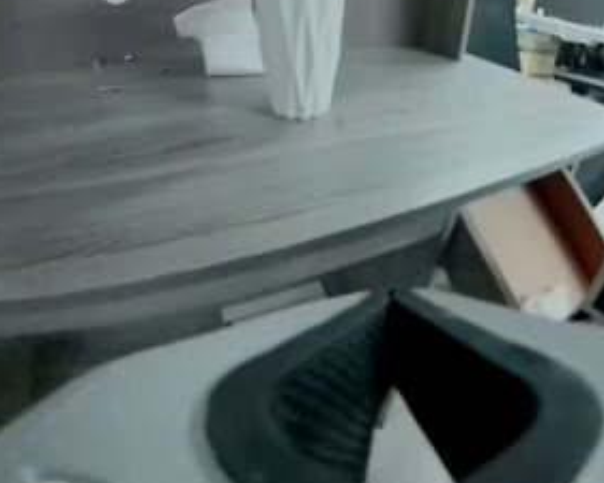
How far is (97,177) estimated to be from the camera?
0.212 meters

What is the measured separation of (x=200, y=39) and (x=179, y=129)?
6.40 inches

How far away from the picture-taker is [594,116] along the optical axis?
0.272 meters

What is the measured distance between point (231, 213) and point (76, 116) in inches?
9.10

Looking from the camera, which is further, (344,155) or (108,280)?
(344,155)

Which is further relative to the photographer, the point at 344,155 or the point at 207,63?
the point at 207,63

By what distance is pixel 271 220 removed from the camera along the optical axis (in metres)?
0.180

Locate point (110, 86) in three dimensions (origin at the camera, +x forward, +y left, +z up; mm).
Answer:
(348, 239, 167)

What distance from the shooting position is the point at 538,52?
74.76 inches

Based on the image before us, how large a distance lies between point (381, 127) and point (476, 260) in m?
0.151

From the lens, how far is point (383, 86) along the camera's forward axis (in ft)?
1.114

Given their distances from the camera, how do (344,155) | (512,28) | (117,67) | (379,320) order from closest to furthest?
(379,320), (344,155), (117,67), (512,28)

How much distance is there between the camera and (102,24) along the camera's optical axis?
0.396 meters

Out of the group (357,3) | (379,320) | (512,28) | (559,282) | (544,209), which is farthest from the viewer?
(512,28)

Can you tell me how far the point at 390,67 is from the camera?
0.404m

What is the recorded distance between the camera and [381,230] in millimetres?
184

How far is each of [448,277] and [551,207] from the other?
0.187 m

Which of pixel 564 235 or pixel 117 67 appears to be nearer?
pixel 564 235

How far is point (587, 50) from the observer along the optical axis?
5.379ft

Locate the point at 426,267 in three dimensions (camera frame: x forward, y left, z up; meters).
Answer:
(0.344, -0.132, -0.032)

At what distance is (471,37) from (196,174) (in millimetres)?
1003

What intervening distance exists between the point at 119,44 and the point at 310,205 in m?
0.459

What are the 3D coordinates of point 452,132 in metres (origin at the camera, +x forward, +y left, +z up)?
(0.250, -0.130, 0.091)
